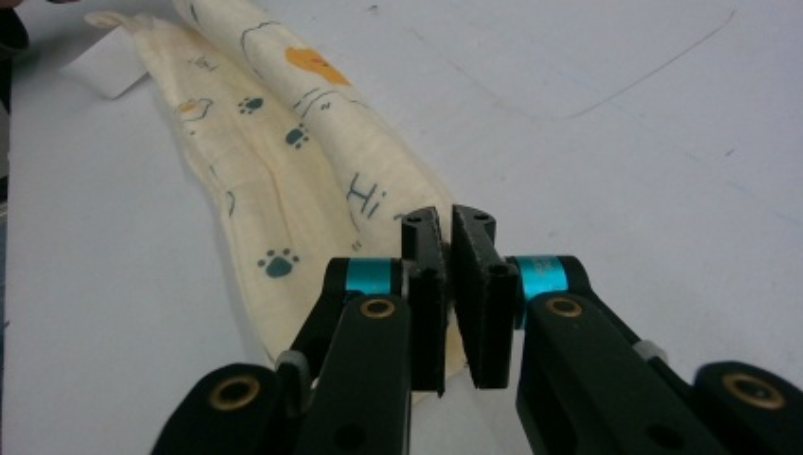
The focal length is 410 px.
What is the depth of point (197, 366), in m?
0.162
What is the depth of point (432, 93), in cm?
22.3
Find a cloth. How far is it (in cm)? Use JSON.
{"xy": [311, 175], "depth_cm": 20.5}
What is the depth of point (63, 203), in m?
0.232
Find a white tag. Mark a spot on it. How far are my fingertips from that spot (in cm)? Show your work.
Where the fingertips would meet: pixel (433, 251), depth ≈ 11.2 cm
White tag: pixel (107, 69), depth ≈ 27.4 cm
Forward = object depth − fingertip depth = 27.4 − 11.2 = 16.2 cm
Right of the fingertips ≈ -20.6 cm
Down from the fingertips ≈ -11.2 cm
Straight-line distance = √(forward² + right² + down²) = √(16.2² + (-20.6)² + (-11.2)²) = 28.5 cm
